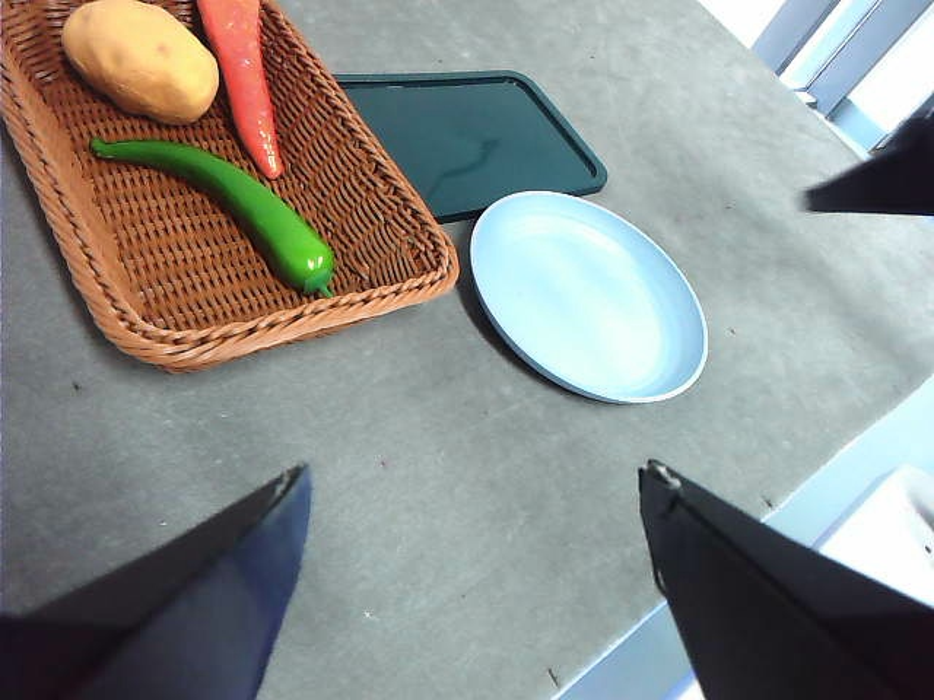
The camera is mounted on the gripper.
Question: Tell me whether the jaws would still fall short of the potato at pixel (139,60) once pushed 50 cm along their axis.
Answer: Nope

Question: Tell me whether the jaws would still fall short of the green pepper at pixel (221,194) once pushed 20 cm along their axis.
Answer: Yep

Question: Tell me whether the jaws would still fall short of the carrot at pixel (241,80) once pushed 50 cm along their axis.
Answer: Nope

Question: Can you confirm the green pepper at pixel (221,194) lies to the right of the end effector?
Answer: Nope

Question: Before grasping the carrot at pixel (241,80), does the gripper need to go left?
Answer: Yep

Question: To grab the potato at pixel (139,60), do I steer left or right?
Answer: left

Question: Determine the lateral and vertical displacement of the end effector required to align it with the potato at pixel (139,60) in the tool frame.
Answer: Left by 19.7 cm, up by 9.4 cm

